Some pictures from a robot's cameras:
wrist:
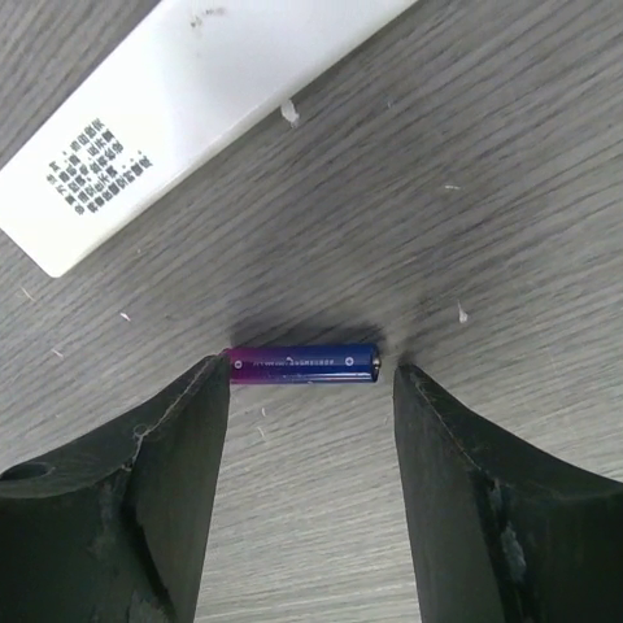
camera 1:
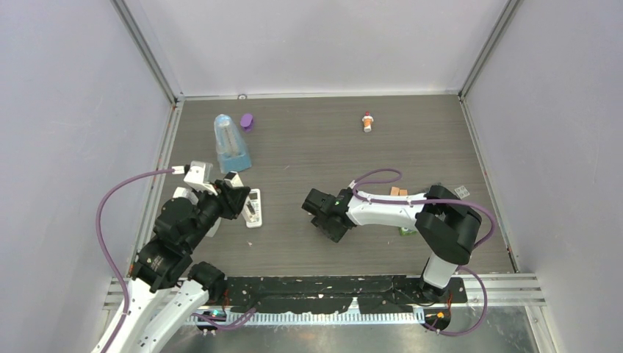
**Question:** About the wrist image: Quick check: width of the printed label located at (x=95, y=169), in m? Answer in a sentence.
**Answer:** In reality, the printed label located at (x=95, y=169) is 0.015 m wide.

